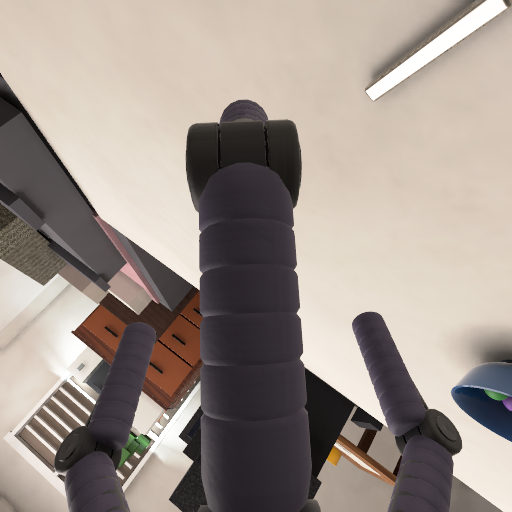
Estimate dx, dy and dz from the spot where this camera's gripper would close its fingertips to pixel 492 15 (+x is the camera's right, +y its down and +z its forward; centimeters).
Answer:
(9.9, -10.6, 0.6)

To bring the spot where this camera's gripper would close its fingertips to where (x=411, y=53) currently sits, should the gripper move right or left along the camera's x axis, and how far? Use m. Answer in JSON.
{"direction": "right", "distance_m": 0.079}

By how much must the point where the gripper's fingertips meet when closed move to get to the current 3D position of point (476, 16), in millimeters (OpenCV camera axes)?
(94, -108, 9)

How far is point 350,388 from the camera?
79.4 cm

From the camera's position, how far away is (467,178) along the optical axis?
0.211m

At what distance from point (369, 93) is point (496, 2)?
0.069 m

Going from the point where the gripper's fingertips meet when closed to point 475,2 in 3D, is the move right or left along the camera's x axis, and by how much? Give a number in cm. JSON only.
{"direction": "right", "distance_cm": 9.3}

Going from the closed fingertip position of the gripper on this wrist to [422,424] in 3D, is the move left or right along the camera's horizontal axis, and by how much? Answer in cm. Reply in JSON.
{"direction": "right", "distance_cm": 5.5}

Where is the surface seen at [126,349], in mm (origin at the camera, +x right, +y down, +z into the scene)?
(-51, 37, 133)

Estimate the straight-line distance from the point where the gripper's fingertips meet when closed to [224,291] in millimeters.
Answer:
91

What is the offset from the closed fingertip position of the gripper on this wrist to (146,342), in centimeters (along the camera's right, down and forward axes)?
(-4.3, 2.8, 0.6)

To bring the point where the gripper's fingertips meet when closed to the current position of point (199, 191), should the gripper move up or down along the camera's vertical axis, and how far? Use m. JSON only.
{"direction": "up", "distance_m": 0.017}

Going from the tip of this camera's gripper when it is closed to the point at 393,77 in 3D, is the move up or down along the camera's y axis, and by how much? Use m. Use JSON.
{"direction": "up", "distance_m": 0.103}

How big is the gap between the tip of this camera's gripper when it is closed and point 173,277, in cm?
222.4

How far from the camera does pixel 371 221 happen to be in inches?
11.66

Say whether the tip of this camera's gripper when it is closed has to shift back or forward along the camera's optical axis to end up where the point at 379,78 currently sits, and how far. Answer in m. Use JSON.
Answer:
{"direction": "forward", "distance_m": 0.054}

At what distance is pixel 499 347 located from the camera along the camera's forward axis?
0.324 m

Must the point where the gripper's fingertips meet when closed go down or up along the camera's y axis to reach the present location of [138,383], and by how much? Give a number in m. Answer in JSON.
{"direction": "down", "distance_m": 0.040}
